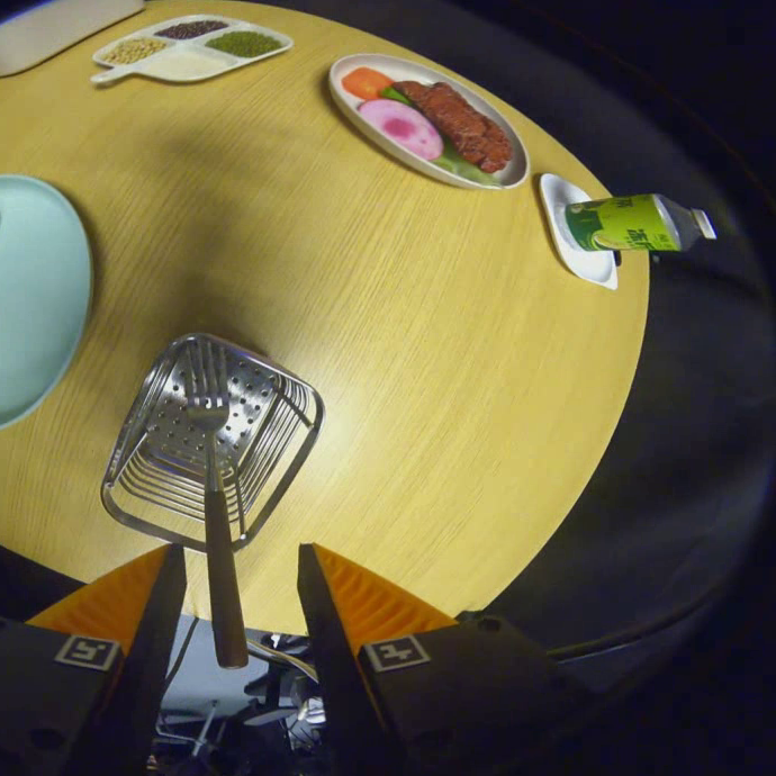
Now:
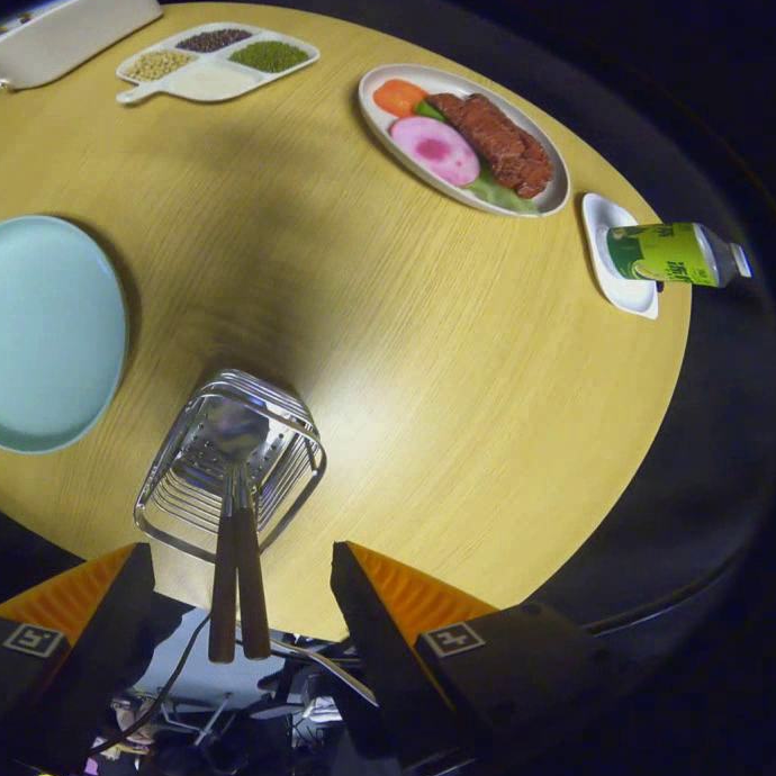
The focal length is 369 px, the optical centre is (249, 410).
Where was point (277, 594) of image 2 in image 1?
[261, 590]
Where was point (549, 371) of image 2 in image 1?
[520, 338]
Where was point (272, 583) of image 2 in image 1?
[254, 577]
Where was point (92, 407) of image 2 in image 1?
[48, 385]
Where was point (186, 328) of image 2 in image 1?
[150, 296]
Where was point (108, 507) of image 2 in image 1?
[68, 502]
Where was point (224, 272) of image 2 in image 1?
[191, 238]
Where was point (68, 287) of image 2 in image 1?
[25, 258]
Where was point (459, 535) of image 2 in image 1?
[446, 511]
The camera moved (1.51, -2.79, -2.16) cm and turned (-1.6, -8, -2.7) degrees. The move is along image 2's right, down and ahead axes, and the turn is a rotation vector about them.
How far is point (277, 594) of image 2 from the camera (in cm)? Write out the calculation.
Match in image 1: (261, 590)
Lens distortion: too large to triangulate
Depth ~ 30.8 cm
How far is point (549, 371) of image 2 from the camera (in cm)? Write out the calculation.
Match in image 1: (520, 338)
Lens distortion: too large to triangulate
Depth ~ 23.0 cm
